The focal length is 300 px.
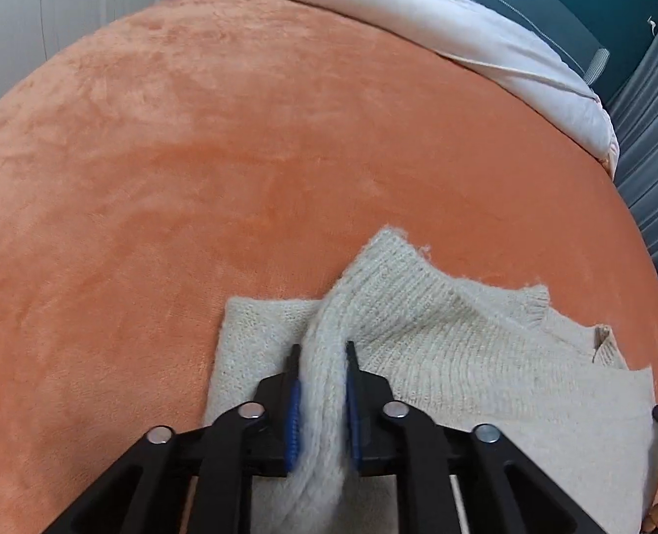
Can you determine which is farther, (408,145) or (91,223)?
(408,145)

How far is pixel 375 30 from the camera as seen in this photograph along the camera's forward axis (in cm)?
52.7

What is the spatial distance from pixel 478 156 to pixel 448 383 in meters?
0.282

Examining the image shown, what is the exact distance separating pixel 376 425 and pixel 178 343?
91mm

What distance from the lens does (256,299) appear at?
14.2cm

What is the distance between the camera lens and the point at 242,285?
0.143 meters

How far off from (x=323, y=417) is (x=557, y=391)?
0.182 meters

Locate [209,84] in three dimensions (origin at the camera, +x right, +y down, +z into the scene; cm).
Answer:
(-10.6, -16.5, 22.2)

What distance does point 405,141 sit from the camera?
264 millimetres

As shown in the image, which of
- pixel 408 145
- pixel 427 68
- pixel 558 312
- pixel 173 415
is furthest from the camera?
pixel 427 68

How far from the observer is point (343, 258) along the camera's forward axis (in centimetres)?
17.1

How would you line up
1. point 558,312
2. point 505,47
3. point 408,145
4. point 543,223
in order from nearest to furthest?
point 558,312
point 408,145
point 543,223
point 505,47

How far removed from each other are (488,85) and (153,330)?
85.6 centimetres

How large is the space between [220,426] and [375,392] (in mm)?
47

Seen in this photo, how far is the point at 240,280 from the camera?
14.4cm

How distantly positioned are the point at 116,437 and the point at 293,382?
8.3 cm

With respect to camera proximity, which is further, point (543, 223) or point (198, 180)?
point (543, 223)

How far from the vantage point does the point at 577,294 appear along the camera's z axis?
252 millimetres

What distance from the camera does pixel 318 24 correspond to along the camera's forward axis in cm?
42.7

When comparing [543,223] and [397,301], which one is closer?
[397,301]

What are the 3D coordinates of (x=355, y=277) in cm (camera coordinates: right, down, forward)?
(1.2, 0.5, 13.4)

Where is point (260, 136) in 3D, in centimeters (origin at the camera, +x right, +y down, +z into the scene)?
(-4.9, -9.6, 20.3)

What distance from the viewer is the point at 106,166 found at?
14.8 centimetres
